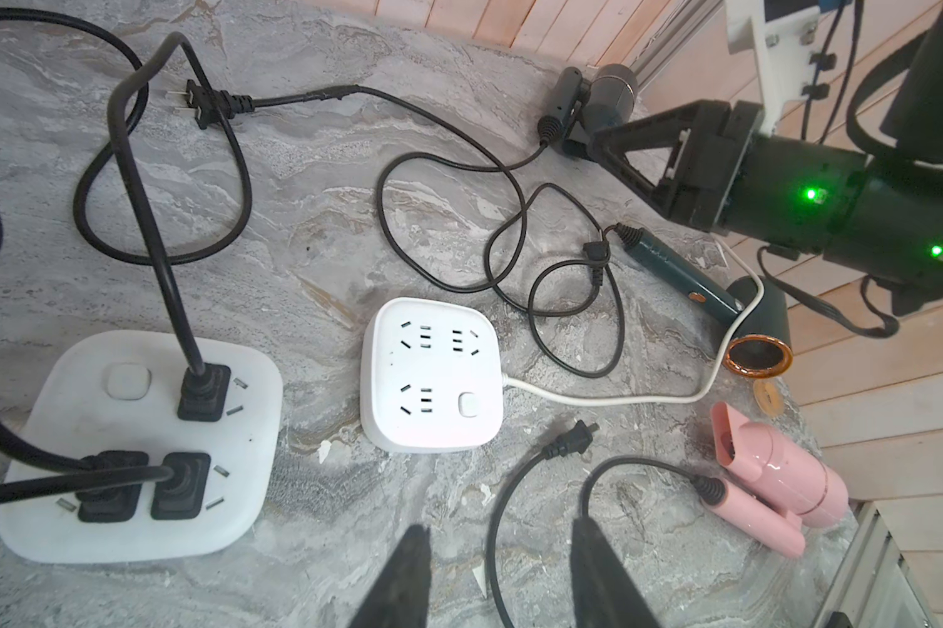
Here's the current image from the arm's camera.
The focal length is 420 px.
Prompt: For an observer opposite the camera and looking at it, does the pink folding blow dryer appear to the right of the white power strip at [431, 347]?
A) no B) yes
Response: A

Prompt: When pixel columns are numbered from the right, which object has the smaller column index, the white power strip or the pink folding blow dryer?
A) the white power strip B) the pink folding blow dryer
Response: B

